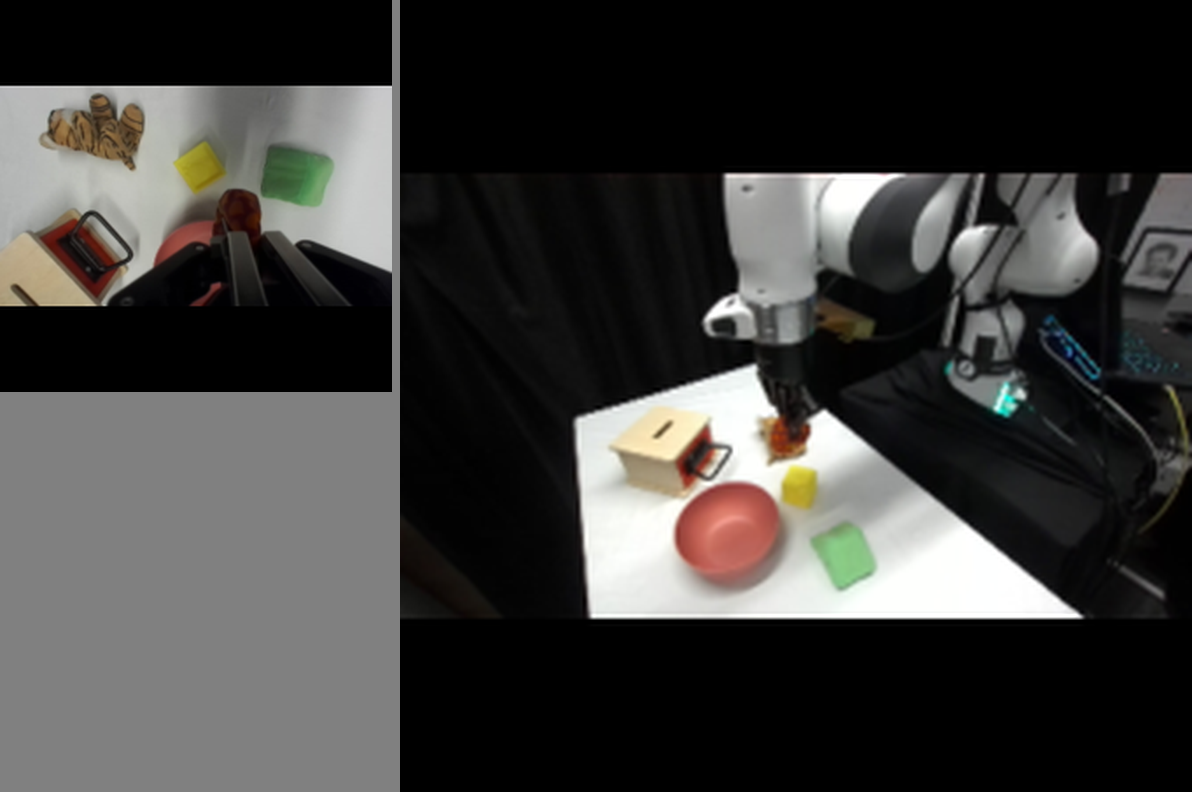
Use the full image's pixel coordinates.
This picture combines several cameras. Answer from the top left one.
Jaw opening for the yellow block at 200,165?
[A] 209 mm [B] 54 mm [C] 412 mm [D] 106 mm
[B]
How far is the green block at 298,175 away from the yellow block at 200,165?
[A] 29 mm [B] 64 mm [C] 140 mm [D] 306 mm
[C]
